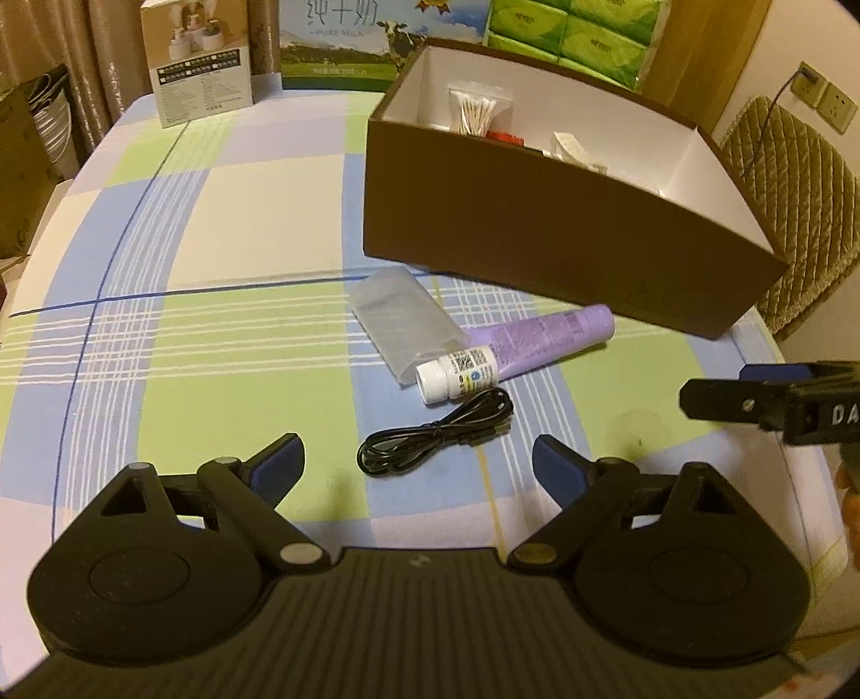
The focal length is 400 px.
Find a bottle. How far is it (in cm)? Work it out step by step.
Position in the image: (515, 348)
Edge pixels: (504, 323), (523, 373)
Size in pixels = √((523 − 504)² + (373 − 323)²) = 53 px
Actual size ≈ 3.7 cm
Depth = focal length × actual size ÷ size in pixels = 400 × 3.7 ÷ 53 = 27.9 cm
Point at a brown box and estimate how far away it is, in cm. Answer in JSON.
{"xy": [664, 239], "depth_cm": 23.5}
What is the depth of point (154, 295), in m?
0.267
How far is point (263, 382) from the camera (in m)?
0.244
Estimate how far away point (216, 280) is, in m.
0.282
